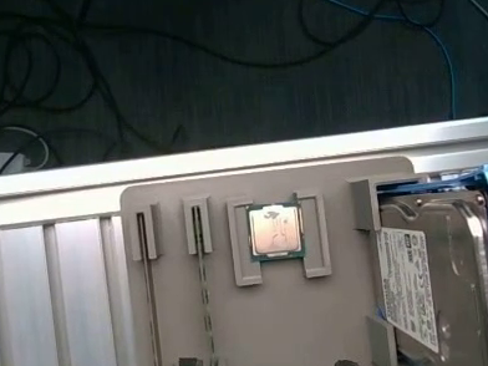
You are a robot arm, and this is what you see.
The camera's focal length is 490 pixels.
Prompt: Planning a pinch grasp on the square chip: how wide is it? Measure in mm. Number only.
Response: 35

Prompt: What depth would a depth sensor at the camera report for the square chip? Measure in mm. Number only.
Response: 330

